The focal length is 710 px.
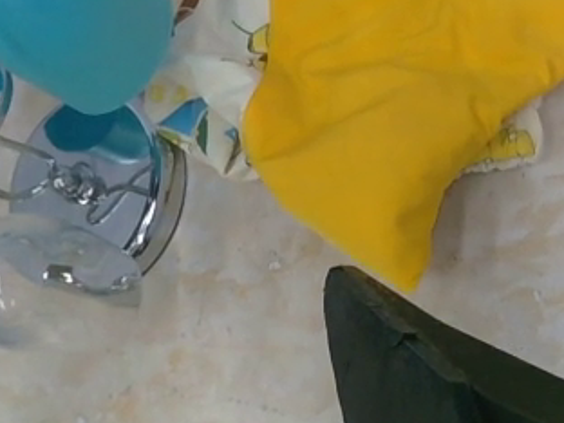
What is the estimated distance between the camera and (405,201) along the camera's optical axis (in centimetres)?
33.7

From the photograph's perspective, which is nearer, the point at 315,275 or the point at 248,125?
the point at 248,125

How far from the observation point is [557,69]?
0.340 meters

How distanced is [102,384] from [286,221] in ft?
0.537

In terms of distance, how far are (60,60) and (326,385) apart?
218mm

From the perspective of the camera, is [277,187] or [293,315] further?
[293,315]

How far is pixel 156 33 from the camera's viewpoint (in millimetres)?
351

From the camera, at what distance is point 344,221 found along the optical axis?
0.346m

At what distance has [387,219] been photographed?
1.107ft

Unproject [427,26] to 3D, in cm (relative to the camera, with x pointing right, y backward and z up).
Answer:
(7.3, -36.9, 9.4)

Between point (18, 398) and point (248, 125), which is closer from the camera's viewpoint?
point (248, 125)

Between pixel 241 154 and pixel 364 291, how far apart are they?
29.3 cm

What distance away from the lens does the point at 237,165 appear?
410 mm

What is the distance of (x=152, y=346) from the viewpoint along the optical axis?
44.3 centimetres

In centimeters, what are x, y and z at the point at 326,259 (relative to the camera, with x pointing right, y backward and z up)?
(2.3, -40.4, -2.6)

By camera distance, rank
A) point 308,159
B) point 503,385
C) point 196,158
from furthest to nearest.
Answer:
point 196,158 → point 308,159 → point 503,385

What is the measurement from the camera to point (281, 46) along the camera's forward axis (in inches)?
15.66

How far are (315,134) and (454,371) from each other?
279 mm

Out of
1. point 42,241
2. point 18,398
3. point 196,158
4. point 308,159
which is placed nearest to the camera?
point 42,241

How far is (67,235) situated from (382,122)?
165 millimetres

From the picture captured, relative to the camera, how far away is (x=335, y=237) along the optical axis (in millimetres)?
354

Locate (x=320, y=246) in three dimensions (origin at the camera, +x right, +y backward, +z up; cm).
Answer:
(2.1, -40.7, -1.9)

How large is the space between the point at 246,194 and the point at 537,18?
0.607ft
